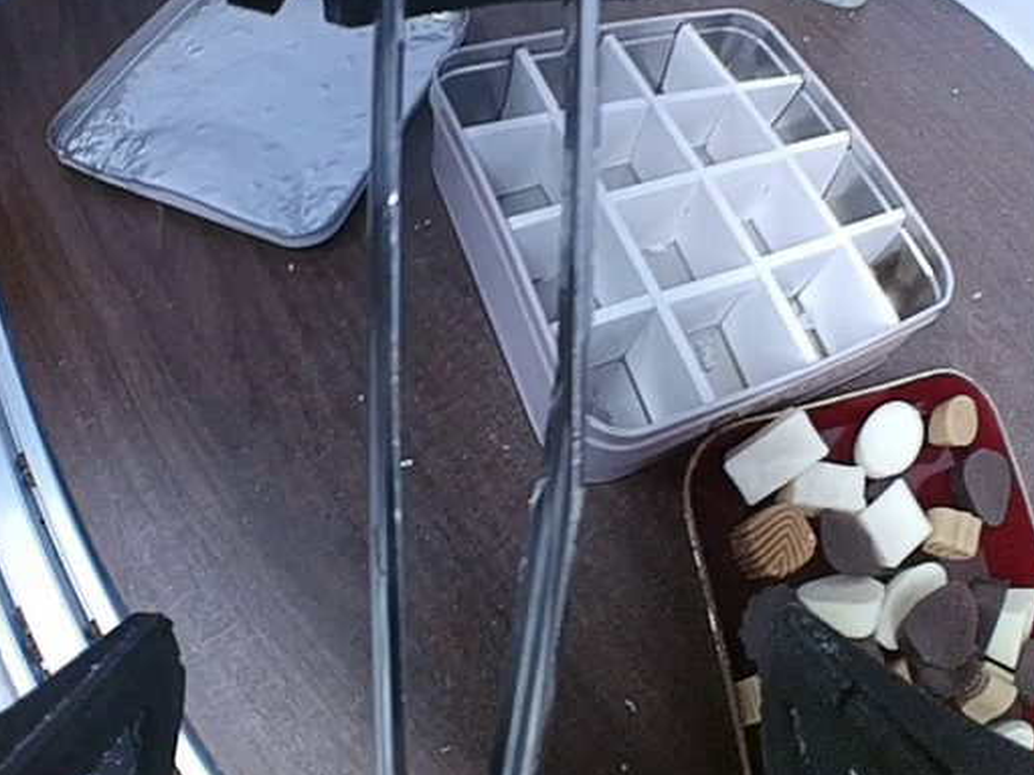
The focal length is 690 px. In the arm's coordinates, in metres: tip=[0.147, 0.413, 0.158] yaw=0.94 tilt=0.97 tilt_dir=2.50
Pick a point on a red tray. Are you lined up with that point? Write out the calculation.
Red tray: at (715, 508)
Spot straight below the gripper: (462, 668)
Gap right in the image: about 0.100 m
Gap up in the image: about 0.055 m
Image right, in the arm's axes = (cos(yaw), sin(yaw)) = (cos(0.94), sin(0.94)) = (0.590, 0.808)
Image up, in the arm's axes = (-sin(yaw), cos(yaw)) = (-0.808, 0.590)
Move = gap right * image right + gap up * image up = 0.100 * (0.590, 0.808) + 0.055 * (-0.808, 0.590) = (0.015, 0.113) m
New position = tip + move = (0.147, 0.413) + (0.015, 0.113) = (0.162, 0.526) m
Length of the move = sqrt(0.015^2 + 0.113^2) = 0.114 m
Lined up (within 0.02 m)? 0.114 >= 0.02, so no
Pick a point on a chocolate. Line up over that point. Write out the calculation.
Chocolate: at (984, 478)
Spot straight below the gripper: (462, 668)
Gap right in the image: about 0.226 m
Gap up in the image: about 0.047 m
Image right, in the arm's axes = (cos(yaw), sin(yaw)) = (cos(0.94), sin(0.94)) = (0.590, 0.808)
Image up, in the arm's axes = (-sin(yaw), cos(yaw)) = (-0.808, 0.590)
Move = gap right * image right + gap up * image up = 0.226 * (0.590, 0.808) + 0.047 * (-0.808, 0.590) = (0.095, 0.210) m
New position = tip + move = (0.147, 0.413) + (0.095, 0.210) = (0.242, 0.623) m
Length of the move = sqrt(0.095^2 + 0.210^2) = 0.230 m
Lined up before moving (within 0.02 m)? 0.230 >= 0.02, so no
